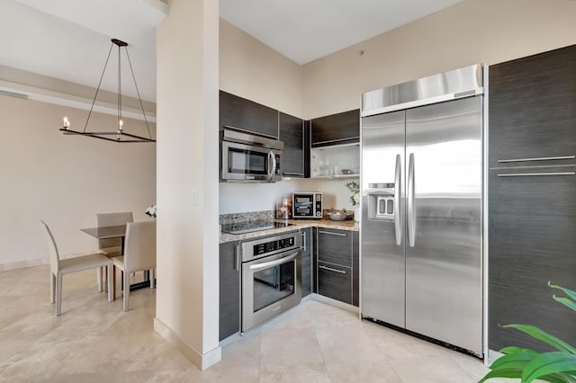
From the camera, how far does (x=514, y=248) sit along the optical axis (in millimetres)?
1816

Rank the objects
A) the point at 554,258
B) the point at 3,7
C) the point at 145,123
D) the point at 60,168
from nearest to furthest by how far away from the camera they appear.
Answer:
the point at 554,258 → the point at 3,7 → the point at 60,168 → the point at 145,123

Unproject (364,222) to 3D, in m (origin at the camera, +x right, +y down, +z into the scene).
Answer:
(0.72, 0.29, 2.48)

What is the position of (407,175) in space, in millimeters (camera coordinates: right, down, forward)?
(1002, -132, 2215)

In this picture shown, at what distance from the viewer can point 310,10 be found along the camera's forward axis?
8.37 ft

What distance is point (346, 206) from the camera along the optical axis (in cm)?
330

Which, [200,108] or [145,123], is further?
[145,123]

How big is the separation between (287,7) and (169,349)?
3.18 meters

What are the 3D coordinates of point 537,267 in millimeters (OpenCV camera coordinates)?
(1651, 503, 1742)

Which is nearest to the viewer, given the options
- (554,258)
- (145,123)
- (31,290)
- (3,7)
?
(554,258)

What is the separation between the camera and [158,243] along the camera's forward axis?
2328 mm

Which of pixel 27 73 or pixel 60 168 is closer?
pixel 27 73

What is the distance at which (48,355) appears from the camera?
203 cm

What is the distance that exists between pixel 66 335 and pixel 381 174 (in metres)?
3.11

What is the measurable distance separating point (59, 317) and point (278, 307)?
7.13 feet

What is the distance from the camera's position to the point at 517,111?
1.80 metres

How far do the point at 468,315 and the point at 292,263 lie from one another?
1499mm

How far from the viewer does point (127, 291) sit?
2738 mm

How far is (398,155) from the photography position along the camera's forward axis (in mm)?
2279

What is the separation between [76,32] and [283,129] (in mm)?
2400

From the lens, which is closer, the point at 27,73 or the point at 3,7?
the point at 3,7

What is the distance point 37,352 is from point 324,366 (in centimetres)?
223

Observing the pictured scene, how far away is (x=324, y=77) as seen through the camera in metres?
3.43
